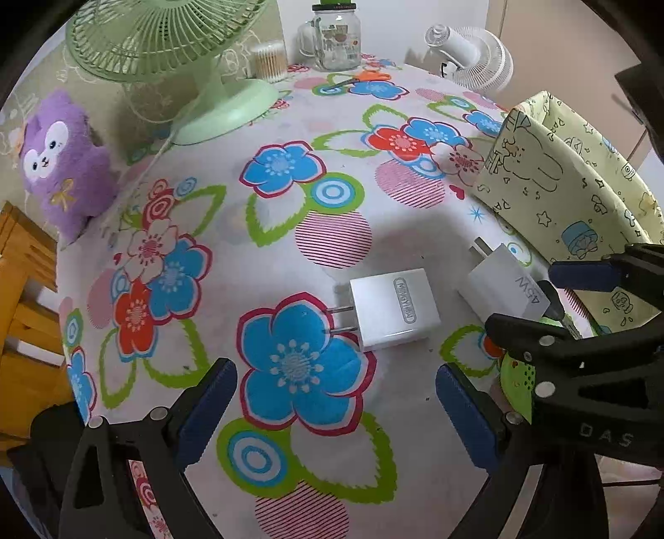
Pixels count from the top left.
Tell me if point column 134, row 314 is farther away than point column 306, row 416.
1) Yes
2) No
1)
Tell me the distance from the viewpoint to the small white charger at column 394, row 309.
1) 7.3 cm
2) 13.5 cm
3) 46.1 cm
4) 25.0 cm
2)
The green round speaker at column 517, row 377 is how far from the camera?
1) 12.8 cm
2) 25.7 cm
1)
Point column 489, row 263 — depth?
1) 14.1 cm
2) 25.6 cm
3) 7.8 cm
1)
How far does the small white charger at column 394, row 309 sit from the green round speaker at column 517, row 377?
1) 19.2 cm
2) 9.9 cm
2)
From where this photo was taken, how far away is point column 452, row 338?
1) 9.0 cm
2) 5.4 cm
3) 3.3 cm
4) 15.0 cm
4)
